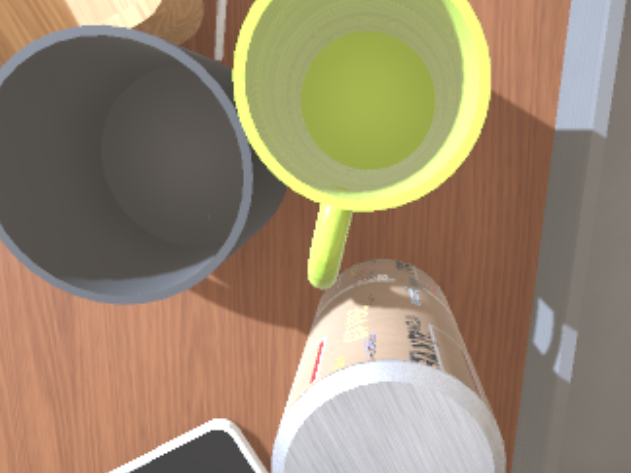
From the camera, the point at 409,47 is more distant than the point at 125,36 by 0.062 m.
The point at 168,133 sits 0.254 m from the camera.
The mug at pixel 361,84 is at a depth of 0.239 m.
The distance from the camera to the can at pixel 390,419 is 0.142 m.
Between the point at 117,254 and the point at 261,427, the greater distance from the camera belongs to the point at 261,427.
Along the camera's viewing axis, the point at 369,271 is 0.235 m out.
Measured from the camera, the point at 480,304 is 0.257 m away.
